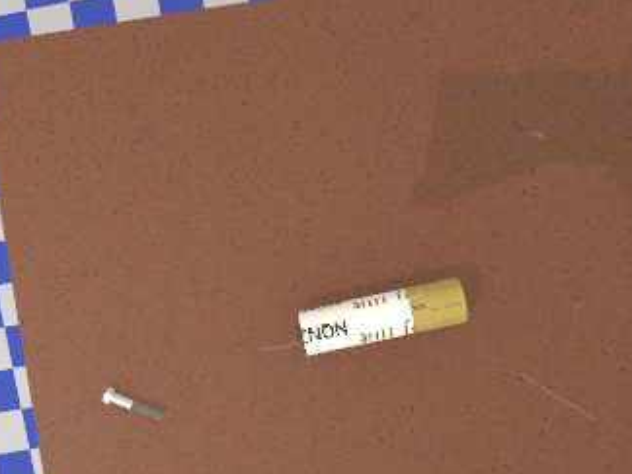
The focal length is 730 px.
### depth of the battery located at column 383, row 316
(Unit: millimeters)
286 mm

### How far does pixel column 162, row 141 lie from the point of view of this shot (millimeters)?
303 mm

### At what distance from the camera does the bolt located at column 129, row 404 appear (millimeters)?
297 mm

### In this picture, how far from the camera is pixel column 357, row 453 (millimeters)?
304 mm

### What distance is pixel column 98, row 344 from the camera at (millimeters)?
302 mm

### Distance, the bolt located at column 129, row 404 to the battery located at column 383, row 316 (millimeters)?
112 mm

